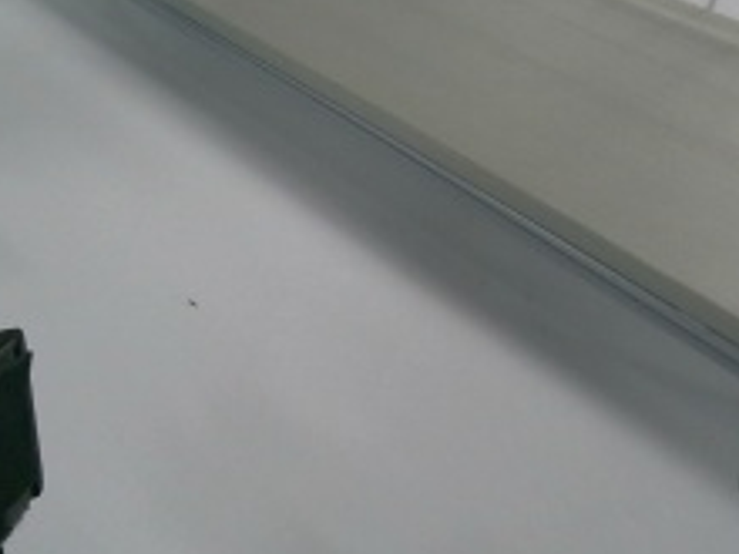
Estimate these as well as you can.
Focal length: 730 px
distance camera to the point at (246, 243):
0.252 m
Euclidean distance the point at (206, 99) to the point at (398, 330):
0.143 m
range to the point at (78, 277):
0.240 m
